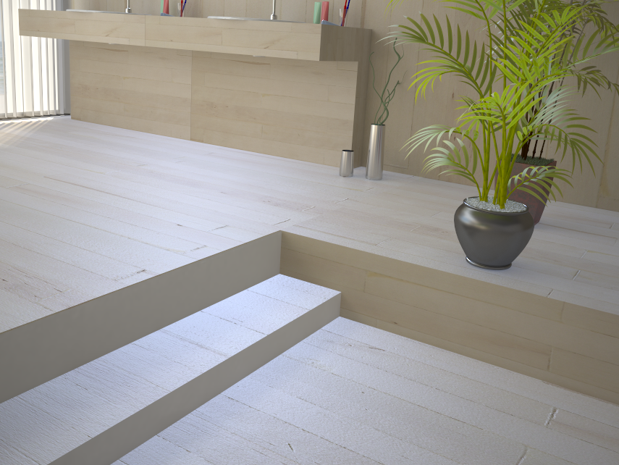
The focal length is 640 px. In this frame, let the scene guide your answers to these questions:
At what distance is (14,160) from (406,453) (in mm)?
2590

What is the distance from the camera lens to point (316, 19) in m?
3.54

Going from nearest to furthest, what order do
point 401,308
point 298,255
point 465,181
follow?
point 401,308
point 298,255
point 465,181

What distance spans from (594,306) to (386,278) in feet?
2.15

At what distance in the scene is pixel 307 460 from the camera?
155 centimetres

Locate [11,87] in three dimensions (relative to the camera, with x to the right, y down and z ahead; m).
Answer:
(-2.07, -1.01, 4.43)

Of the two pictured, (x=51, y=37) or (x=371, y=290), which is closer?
(x=371, y=290)

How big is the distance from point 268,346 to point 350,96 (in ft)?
6.23

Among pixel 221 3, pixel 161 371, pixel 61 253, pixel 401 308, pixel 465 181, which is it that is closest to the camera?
pixel 161 371

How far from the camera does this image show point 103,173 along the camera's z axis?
312 centimetres

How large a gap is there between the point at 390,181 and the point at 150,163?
1.28 m

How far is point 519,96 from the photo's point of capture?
1.95 metres

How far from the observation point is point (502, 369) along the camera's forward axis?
203 centimetres

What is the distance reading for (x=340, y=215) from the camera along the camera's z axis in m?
2.64

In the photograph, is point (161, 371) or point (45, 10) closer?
point (161, 371)

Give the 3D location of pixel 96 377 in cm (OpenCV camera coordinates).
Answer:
(-54, 37, 167)

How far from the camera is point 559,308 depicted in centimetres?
189

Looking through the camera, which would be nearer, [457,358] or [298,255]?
[457,358]

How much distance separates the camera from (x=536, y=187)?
6.77 ft

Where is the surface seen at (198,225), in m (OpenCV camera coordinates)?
(-0.41, -0.03, 2.39)

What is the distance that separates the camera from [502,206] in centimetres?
204

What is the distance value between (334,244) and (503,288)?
604 mm

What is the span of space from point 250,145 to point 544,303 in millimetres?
2398
